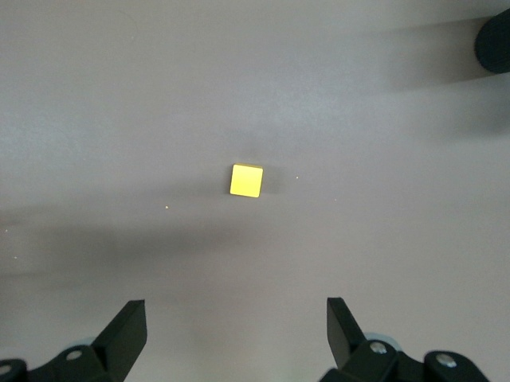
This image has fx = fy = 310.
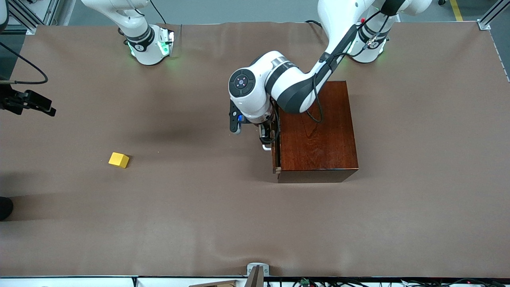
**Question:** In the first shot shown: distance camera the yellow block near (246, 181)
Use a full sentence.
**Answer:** The yellow block near (246, 181) lies at roughly 51.1 cm from the camera.

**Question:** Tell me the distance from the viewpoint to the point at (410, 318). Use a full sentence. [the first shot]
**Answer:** The depth of the point at (410, 318) is 60.4 cm.

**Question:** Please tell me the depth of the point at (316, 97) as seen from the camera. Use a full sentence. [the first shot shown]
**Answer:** The camera is separated from the point at (316, 97) by 53.5 cm.

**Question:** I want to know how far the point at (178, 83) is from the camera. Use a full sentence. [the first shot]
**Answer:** Seen from the camera, the point at (178, 83) lies at a depth of 53.3 cm.

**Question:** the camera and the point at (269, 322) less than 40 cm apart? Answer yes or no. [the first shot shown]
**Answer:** No.

